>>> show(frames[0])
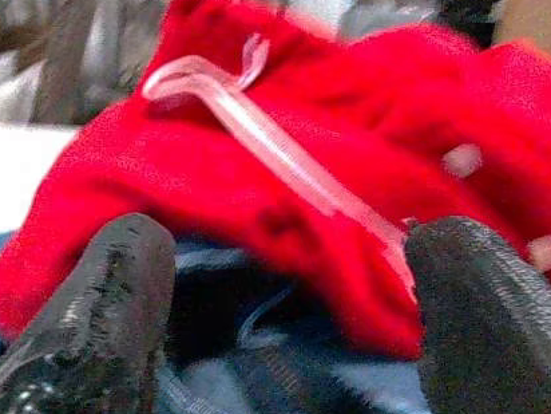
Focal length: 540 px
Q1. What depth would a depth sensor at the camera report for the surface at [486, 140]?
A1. 20.4 centimeters.

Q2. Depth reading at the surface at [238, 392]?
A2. 19.5 centimeters.

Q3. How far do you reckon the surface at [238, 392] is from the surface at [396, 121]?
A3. 12.5 centimeters.

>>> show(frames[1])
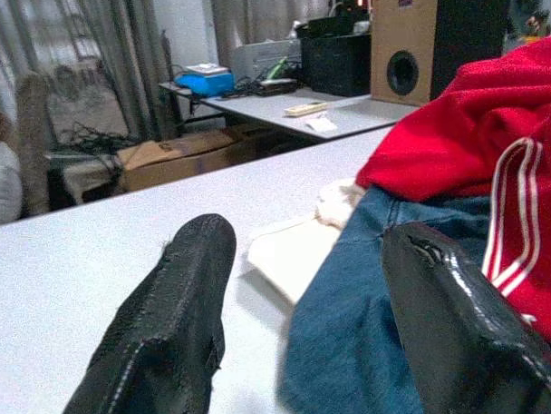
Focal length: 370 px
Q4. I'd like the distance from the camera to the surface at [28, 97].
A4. 108.0 centimeters.

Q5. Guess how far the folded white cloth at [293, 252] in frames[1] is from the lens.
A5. 35.8 centimeters.

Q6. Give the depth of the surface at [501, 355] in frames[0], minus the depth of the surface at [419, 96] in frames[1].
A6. -87.0 centimeters.

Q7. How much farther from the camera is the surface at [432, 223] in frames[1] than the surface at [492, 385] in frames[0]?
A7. 19.4 centimeters.

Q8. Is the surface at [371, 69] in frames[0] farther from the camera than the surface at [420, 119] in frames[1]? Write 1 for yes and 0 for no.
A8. 0

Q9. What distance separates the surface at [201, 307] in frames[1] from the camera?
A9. 6.9 centimeters.

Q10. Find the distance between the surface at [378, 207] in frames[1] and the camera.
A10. 31.9 centimeters.

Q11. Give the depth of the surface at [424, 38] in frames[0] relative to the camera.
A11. 31.2 centimeters.

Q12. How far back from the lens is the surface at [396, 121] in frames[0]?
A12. 22.9 centimeters.

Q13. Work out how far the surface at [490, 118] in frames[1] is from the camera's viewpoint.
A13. 27.0 centimeters.

